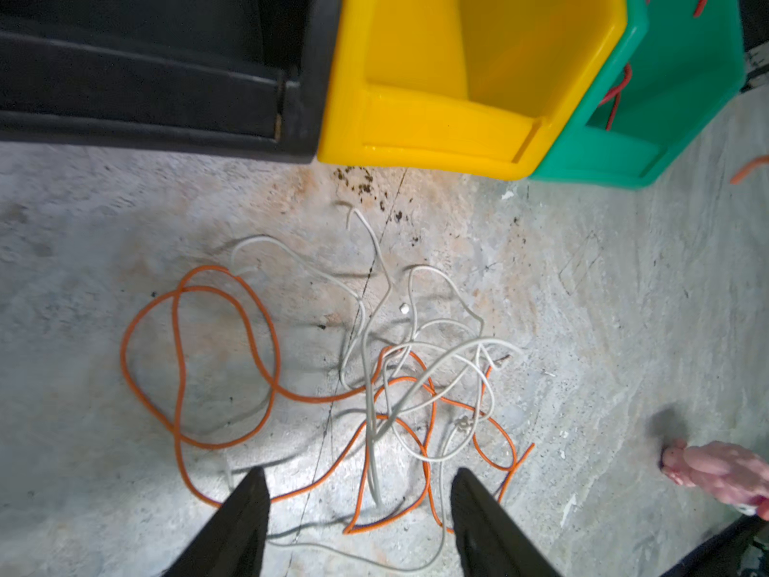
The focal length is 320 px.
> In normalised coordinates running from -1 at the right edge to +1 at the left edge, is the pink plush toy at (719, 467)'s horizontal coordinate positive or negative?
negative
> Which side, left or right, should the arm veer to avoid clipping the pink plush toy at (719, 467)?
left
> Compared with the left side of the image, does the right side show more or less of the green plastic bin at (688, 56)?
more
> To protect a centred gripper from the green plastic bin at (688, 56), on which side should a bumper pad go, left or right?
right
